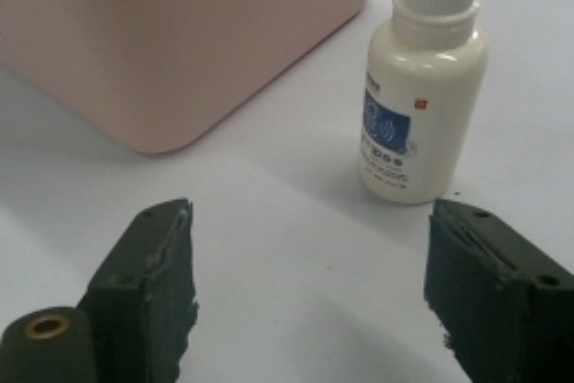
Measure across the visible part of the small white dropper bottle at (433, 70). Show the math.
Physical span ≈ 2.9 cm
Edge pixels: (369, 65), (482, 75)
Span in pixels = √((482 - 369)² + (75 - 65)²) = 113 px
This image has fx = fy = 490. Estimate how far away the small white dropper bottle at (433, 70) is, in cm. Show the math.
Distance = focal length · physical span / span in pixels = 490 · 2.9 / 113 = 12.6 cm
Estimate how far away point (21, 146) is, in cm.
19.3
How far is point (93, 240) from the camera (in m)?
0.161
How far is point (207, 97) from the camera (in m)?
0.173
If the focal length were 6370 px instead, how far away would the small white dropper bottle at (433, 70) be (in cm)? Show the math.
Distance = focal length · physical span / span in pixels = 6370 · 2.9 / 113 = 163.5 cm
